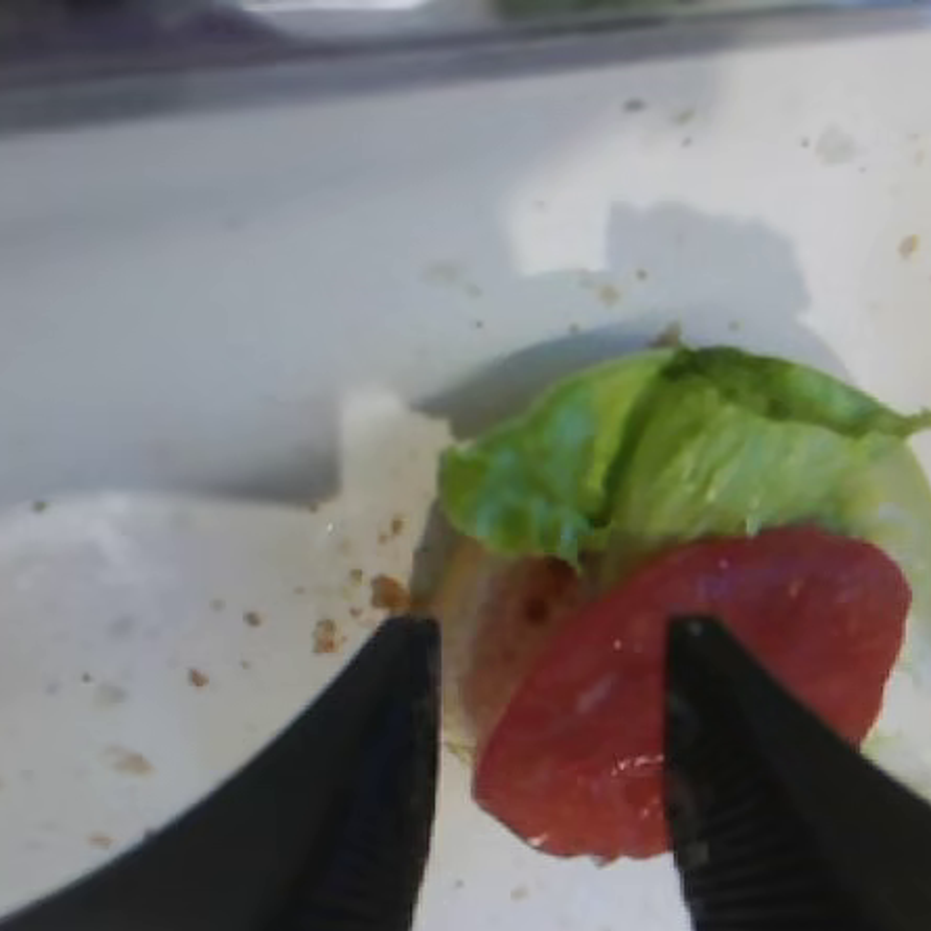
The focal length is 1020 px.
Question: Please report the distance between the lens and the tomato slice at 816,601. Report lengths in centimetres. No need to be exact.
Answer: 16

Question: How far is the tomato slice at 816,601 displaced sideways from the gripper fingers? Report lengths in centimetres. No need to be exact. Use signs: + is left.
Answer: -4

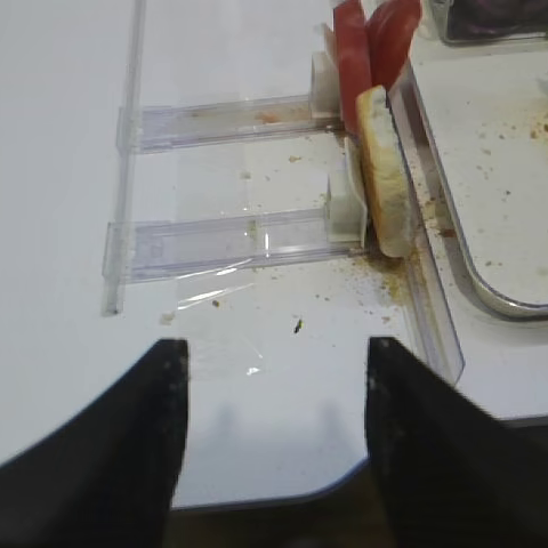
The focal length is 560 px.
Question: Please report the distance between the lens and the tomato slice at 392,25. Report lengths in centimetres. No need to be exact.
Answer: 32

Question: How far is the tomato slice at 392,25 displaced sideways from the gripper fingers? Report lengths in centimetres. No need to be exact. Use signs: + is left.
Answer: -7

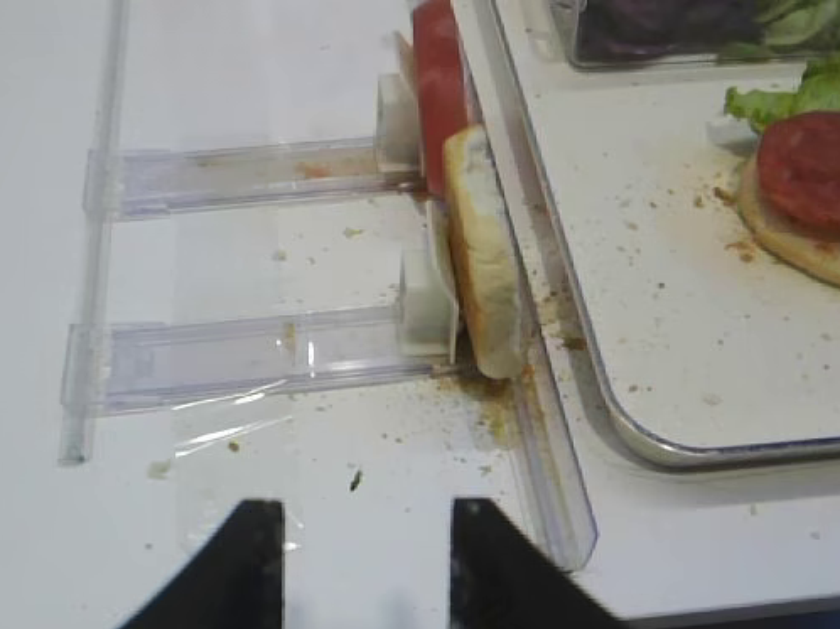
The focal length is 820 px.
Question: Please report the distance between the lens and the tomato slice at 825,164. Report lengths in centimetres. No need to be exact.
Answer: 33

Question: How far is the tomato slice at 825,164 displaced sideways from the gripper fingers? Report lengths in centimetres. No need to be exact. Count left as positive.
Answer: -19

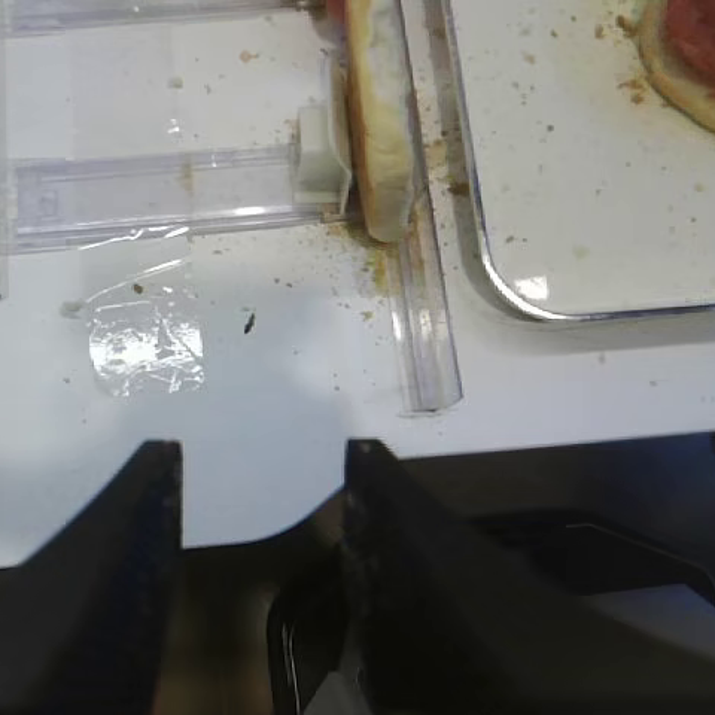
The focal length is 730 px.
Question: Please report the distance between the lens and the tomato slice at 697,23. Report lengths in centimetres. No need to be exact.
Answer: 29

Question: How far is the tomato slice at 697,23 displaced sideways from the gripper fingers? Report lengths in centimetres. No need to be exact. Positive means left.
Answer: -17

